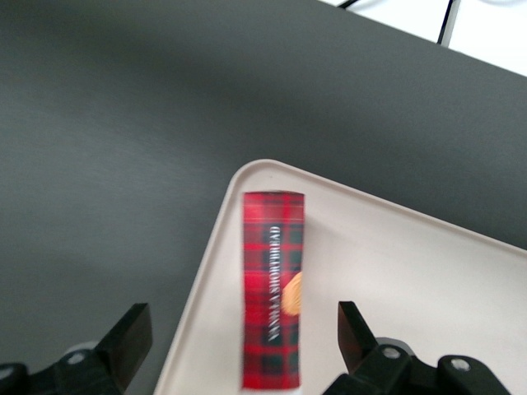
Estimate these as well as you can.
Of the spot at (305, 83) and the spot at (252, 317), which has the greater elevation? the spot at (252, 317)
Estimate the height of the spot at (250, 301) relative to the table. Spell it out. ten centimetres
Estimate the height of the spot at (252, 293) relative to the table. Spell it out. ten centimetres
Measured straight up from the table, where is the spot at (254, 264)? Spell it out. ten centimetres
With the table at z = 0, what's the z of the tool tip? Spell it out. thirteen centimetres
